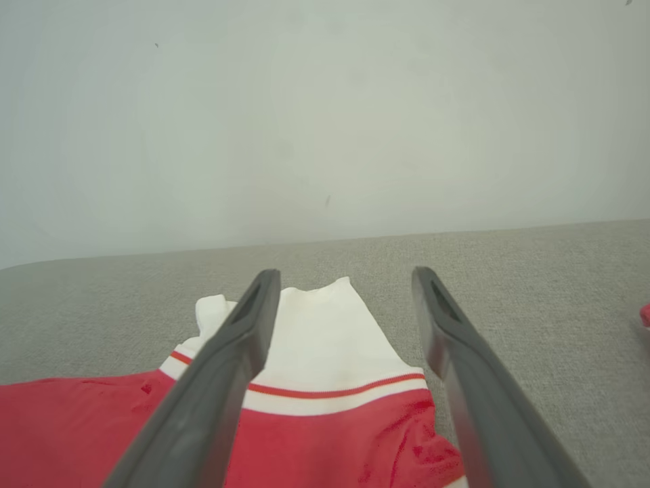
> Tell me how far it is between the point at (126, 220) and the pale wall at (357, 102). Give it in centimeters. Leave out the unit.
46.0
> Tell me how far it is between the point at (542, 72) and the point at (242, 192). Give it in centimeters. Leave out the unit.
45.0
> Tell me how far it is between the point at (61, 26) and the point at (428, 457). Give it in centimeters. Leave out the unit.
69.7
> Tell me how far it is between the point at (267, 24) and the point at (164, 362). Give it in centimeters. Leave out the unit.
42.5
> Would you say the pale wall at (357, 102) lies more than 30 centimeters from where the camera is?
Yes.
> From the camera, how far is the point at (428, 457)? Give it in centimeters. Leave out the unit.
13.5
